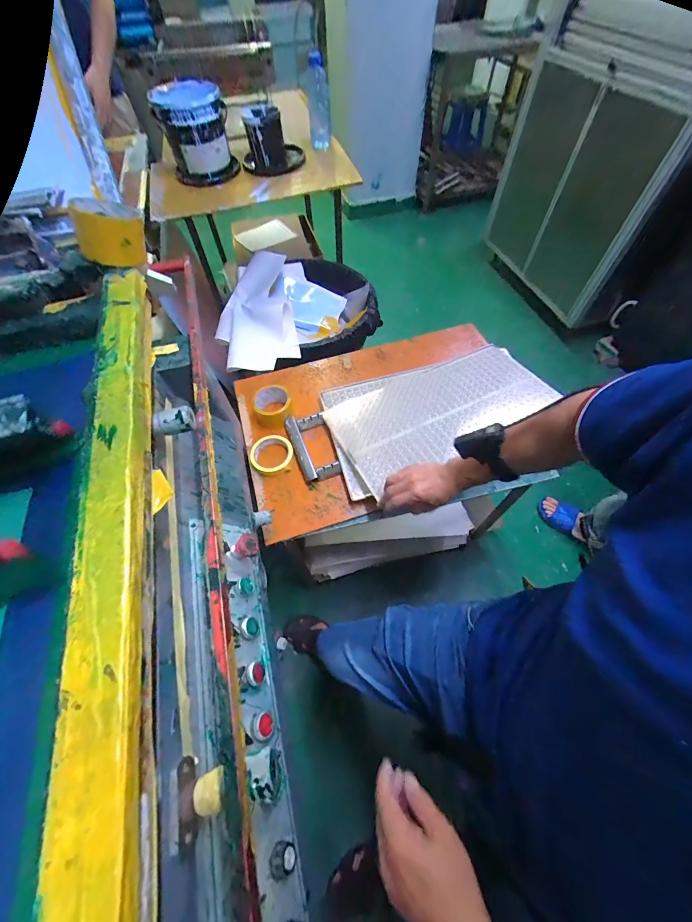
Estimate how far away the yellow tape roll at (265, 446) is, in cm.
76.0
